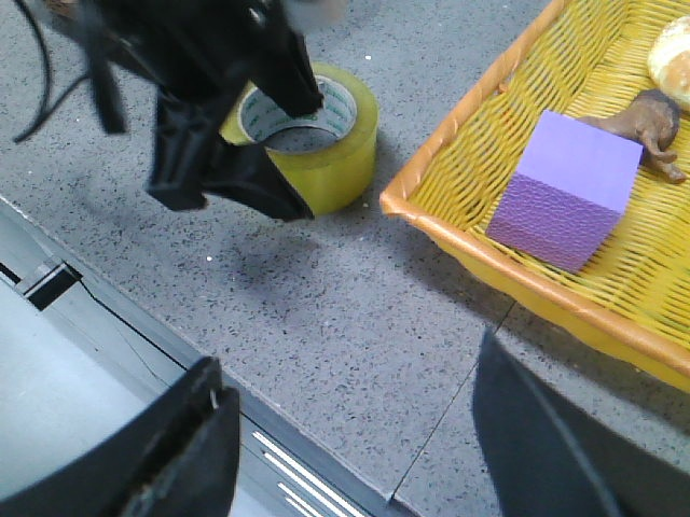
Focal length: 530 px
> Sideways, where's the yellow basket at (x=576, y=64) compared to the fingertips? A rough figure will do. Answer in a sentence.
The side offset from the fingertips to the yellow basket at (x=576, y=64) works out to 18 cm to the right.
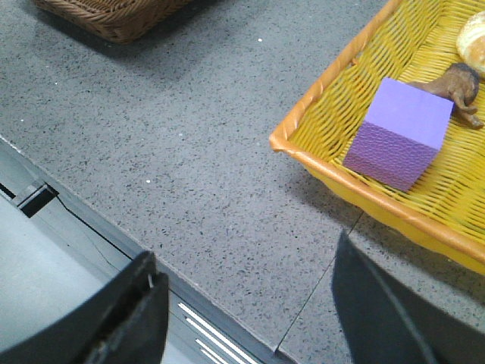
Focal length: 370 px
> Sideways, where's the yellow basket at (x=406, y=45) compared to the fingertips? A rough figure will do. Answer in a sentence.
The side offset from the fingertips to the yellow basket at (x=406, y=45) works out to 18 cm to the right.
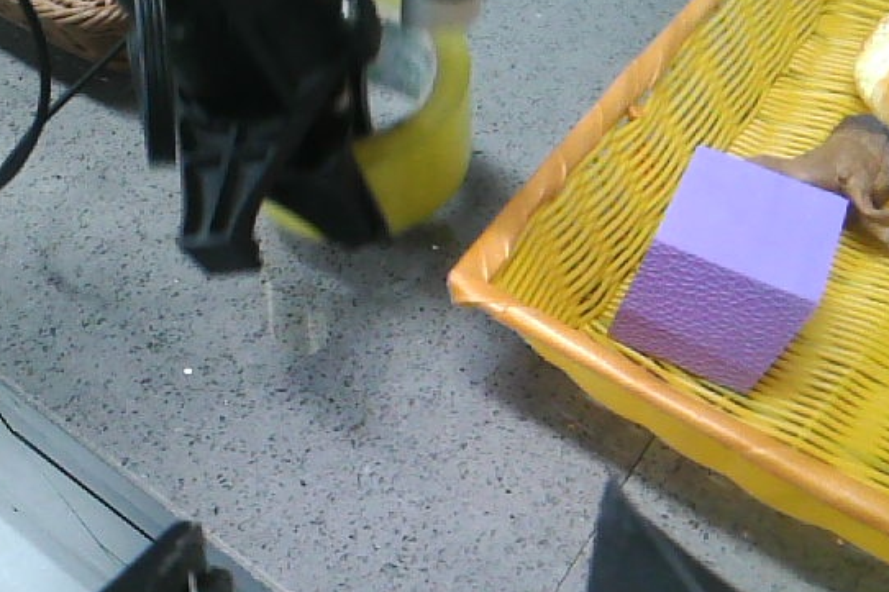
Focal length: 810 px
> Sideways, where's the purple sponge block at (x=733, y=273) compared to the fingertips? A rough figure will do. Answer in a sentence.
The side offset from the fingertips to the purple sponge block at (x=733, y=273) works out to 12 cm to the right.
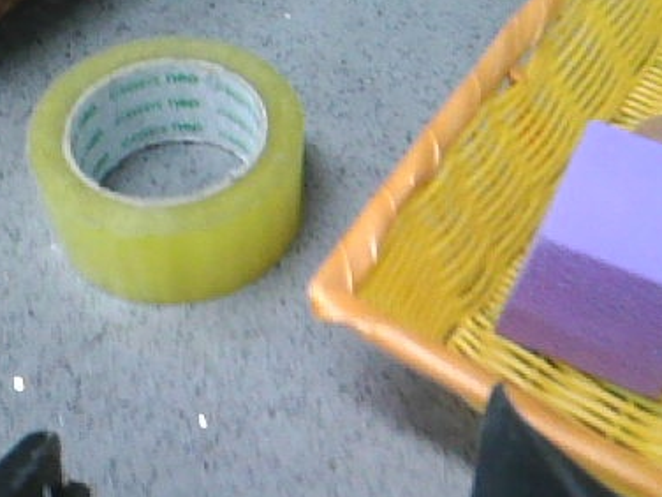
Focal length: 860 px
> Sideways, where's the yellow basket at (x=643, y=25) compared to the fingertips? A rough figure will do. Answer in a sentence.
The side offset from the fingertips to the yellow basket at (x=643, y=25) works out to 18 cm to the right.
